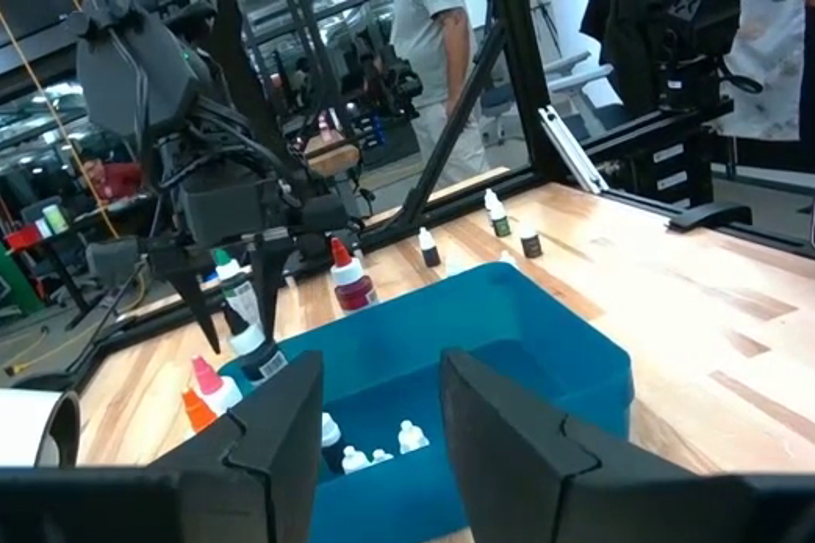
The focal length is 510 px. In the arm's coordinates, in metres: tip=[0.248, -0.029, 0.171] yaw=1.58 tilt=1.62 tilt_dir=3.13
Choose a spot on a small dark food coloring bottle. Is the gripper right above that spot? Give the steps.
Small dark food coloring bottle: pixel (257, 357)
Spot straight below the gripper: below the picture
Gap right in the picture ≈ -0.097 m
Gap up in the picture ≈ 0.223 m
Picture right, in the arm's axes = (cos(yaw), sin(yaw)) = (cos(1.58), sin(1.58)) = (-0.009, 1.000)
Picture up, in the arm's axes = (-sin(yaw), cos(yaw)) = (-1.000, -0.009)
Move = gap right × picture right + gap up × picture up = -0.097 × (-0.009, 1.000) + 0.223 × (-1.000, -0.009) = (-0.222, -0.099) m
Target = tip + move = (0.248, -0.029) + (-0.222, -0.099) = (0.026, -0.128) m
Distance to move = √((-0.222)² + (-0.099)²) = 0.243 m
Lined up (within 0.02 m)? 0.243 ≥ 0.02, so no
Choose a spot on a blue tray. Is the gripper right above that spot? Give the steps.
Blue tray: pixel (388, 507)
Spot straight below the gripper: below the picture
Gap right in the picture ≈ -0.033 m
Gap up in the picture ≈ 0.121 m
Picture right, in the arm's axes = (cos(yaw), sin(yaw)) = (cos(1.58), sin(1.58)) = (-0.009, 1.000)
Picture up, in the arm's axes = (-sin(yaw), cos(yaw)) = (-1.000, -0.009)
Move = gap right × picture right + gap up × picture up = -0.033 × (-0.009, 1.000) + 0.121 × (-1.000, -0.009) = (-0.121, -0.034) m
Target = tip + move = (0.248, -0.029) + (-0.121, -0.034) = (0.127, -0.063) m
Distance to move = √((-0.121)² + (-0.034)²) = 0.126 m
Lined up (within 0.02 m)? 0.126 ≥ 0.02, so no
